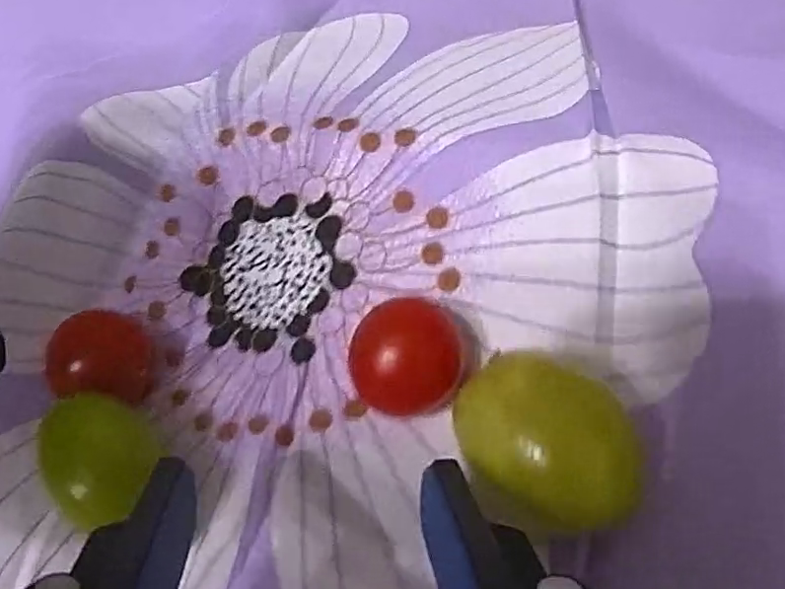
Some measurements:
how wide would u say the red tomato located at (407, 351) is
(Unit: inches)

1 in

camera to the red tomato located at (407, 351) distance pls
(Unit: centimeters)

14 cm

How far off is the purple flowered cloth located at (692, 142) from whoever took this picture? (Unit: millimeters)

134 mm

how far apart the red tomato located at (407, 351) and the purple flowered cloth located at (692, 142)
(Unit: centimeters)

10 cm

